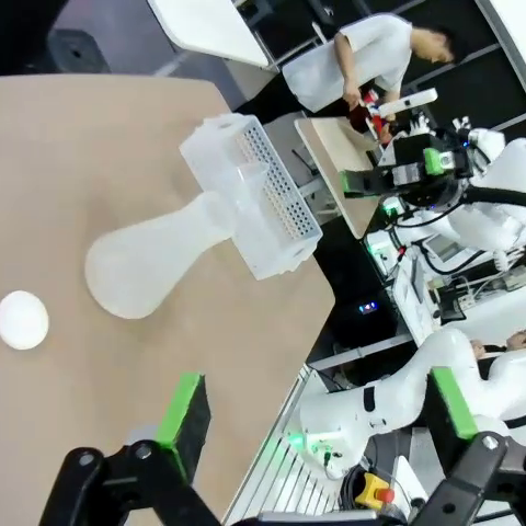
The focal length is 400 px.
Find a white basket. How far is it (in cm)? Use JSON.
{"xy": [216, 141], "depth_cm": 59.7}
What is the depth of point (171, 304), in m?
0.481
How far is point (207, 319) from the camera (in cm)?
53.0
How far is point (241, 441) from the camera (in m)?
0.487
